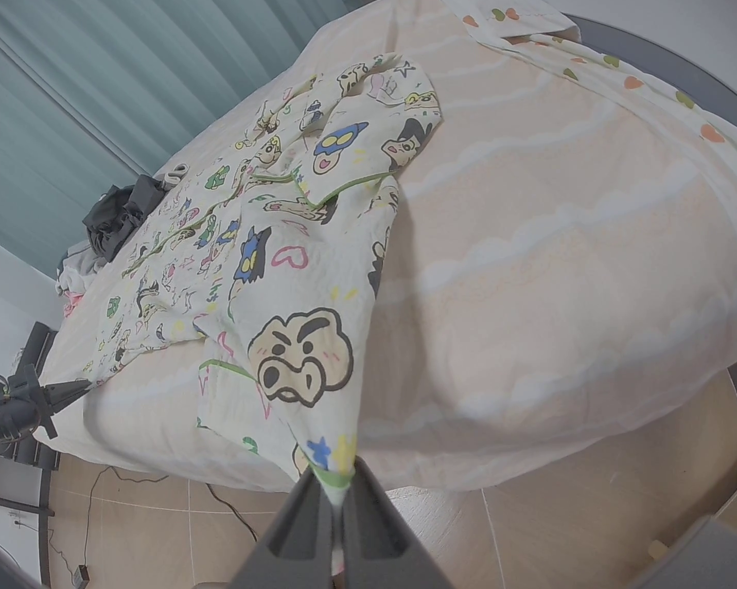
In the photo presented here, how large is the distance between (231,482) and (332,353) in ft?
0.860

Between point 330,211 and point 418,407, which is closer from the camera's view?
point 418,407

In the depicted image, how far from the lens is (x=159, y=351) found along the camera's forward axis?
0.715 ft

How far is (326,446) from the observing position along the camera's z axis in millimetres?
66

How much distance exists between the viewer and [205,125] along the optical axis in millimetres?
1273

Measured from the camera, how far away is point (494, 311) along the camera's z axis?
12.9 cm

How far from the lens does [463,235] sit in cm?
15.6

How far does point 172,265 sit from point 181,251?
22 millimetres

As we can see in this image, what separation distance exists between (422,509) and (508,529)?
6.44 inches

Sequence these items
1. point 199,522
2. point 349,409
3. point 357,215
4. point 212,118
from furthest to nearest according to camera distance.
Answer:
1. point 212,118
2. point 199,522
3. point 357,215
4. point 349,409

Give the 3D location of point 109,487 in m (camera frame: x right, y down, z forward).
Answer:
(-1.162, 0.879, 0.671)

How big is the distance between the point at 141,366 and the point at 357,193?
0.940ft

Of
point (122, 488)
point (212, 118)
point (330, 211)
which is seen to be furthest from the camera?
point (212, 118)

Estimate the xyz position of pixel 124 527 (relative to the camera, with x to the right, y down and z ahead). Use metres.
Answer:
(-0.943, 0.926, 0.540)

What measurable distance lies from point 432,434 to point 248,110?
99.1cm

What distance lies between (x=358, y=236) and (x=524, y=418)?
0.126 meters

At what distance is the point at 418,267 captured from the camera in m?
0.158

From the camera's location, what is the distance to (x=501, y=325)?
12.5 centimetres

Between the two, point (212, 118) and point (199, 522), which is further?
point (212, 118)

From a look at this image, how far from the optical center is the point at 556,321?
11.4cm

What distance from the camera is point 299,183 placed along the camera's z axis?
0.683 ft

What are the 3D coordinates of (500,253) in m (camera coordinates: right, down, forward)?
(0.072, -0.023, 0.140)

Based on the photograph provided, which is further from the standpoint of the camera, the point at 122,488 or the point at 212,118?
the point at 212,118
